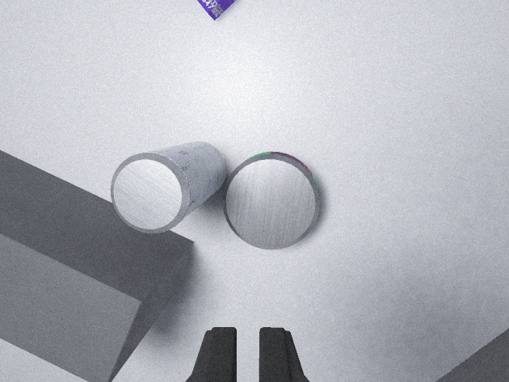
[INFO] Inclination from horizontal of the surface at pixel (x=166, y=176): 0 degrees
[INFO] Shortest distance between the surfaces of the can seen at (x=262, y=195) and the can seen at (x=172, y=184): 0.005 meters
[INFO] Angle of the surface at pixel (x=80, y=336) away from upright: 90 degrees
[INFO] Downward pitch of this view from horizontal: 78 degrees
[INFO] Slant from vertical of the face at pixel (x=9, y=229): 0 degrees
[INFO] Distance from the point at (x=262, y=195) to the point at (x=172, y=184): 0.112 meters
